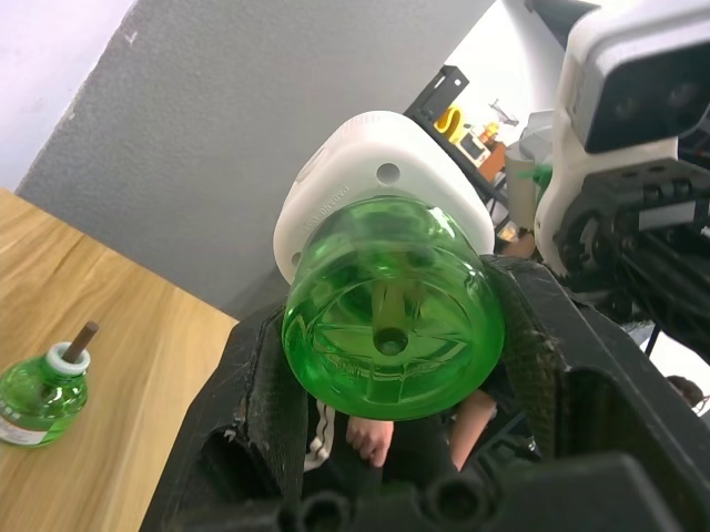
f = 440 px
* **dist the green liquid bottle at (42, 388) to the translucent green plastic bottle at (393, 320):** 25.2cm
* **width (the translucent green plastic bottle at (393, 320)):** 4.1cm
